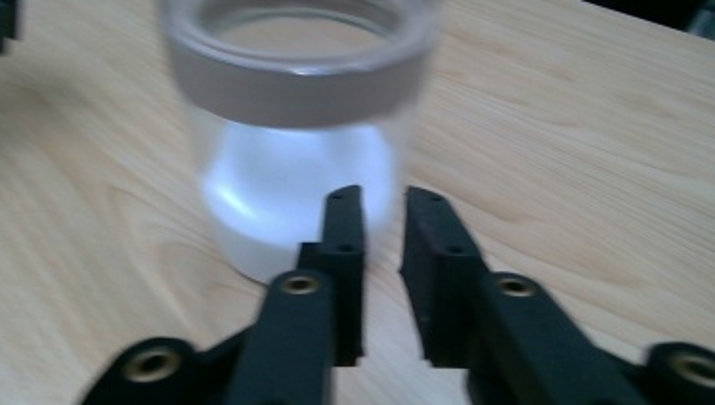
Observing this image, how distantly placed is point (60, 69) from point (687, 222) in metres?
0.368

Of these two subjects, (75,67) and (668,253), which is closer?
(668,253)

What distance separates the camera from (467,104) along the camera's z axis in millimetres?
268

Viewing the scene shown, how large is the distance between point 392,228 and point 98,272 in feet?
0.397

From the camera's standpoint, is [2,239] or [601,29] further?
[601,29]

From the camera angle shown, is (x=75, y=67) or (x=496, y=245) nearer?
(x=496, y=245)

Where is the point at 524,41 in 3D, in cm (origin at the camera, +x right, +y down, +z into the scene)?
(13.8, -13.3, 34.5)

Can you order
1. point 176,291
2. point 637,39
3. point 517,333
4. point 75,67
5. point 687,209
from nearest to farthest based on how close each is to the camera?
point 517,333
point 176,291
point 687,209
point 75,67
point 637,39

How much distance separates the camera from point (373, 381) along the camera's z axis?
0.456 ft

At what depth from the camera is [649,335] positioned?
0.527 feet

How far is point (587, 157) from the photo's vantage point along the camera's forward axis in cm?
23.8

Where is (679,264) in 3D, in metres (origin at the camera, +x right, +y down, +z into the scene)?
(0.145, 0.028, 0.188)

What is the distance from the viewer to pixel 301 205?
15.1 centimetres

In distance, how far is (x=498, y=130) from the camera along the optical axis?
0.821ft

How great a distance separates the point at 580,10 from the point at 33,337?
483 millimetres

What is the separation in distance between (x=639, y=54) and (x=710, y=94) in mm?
64

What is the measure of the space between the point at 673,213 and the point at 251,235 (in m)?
0.208

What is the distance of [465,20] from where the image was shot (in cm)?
36.5

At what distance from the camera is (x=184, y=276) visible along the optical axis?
0.530 ft

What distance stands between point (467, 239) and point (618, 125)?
0.788 ft

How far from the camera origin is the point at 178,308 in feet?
0.496

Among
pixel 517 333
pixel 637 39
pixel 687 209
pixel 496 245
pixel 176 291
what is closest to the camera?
pixel 517 333

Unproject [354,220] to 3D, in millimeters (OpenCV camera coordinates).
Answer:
(-1, 4, 89)
